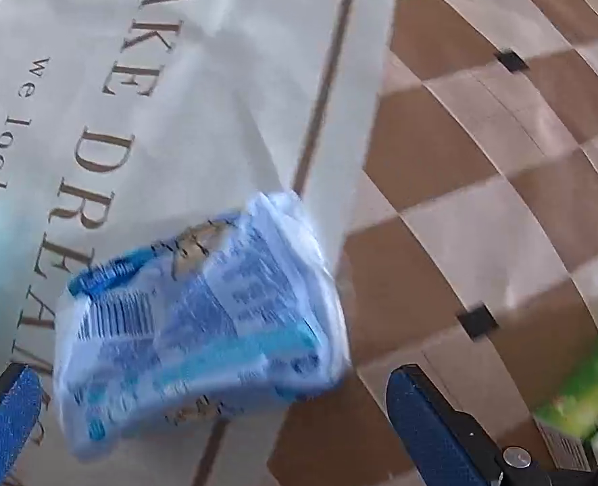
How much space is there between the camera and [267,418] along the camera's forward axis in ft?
0.469

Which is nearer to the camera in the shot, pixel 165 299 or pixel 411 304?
pixel 165 299

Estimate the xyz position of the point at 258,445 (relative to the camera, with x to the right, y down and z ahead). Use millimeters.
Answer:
(-12, 74, 140)

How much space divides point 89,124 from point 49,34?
0.074 meters

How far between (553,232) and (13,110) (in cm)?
26.5

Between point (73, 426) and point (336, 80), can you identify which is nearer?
point (73, 426)

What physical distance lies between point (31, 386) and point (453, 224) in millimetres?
154

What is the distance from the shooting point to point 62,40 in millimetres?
177

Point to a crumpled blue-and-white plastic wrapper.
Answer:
(196, 324)

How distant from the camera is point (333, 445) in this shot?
0.142 metres

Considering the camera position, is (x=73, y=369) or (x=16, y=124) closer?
(x=73, y=369)

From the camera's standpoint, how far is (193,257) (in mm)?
137

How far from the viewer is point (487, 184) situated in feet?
0.520

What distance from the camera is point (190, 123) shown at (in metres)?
0.166

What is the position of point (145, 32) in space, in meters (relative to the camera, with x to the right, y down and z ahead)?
(-0.071, -0.105, 0.175)

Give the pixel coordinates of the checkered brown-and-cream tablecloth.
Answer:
[453,168]

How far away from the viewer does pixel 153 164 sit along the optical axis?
0.533 feet

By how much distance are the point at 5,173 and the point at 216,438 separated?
159 mm

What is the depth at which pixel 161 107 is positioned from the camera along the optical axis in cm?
16.7
